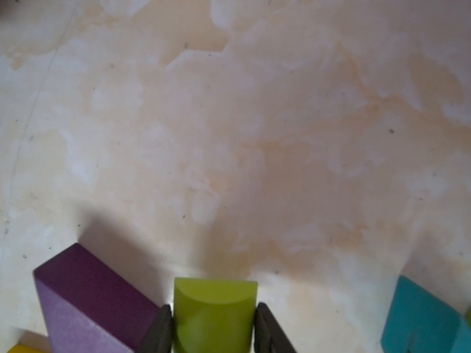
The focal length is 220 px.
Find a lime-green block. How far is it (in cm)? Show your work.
Location: (212, 328)
Endpoints: (175, 326), (251, 330)
Span in pixels = √((251 − 175)² + (330 − 326)²) = 76 px
Actual span ≈ 3.1 cm
Depth = focal length × actual span / span in pixels = 220 × 3.1 / 76 = 9.0 cm
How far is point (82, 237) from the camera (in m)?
0.12
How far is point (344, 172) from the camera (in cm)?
10.9
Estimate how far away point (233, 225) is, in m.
0.12
